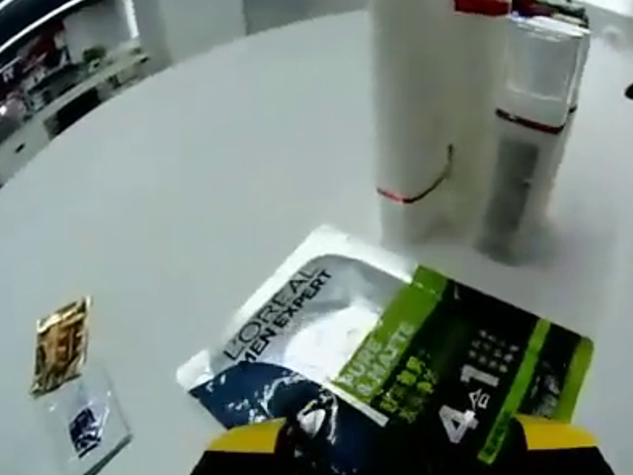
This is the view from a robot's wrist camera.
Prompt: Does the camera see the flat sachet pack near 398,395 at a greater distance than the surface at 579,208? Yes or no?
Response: No

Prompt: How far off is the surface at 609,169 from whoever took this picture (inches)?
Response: That's 8.3 in.

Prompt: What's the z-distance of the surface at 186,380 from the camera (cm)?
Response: About 14.6 cm.

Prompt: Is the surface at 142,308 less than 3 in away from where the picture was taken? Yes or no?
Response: No

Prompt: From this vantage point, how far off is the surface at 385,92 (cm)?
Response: The depth is 12.4 cm.

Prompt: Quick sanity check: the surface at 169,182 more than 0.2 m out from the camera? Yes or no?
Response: Yes

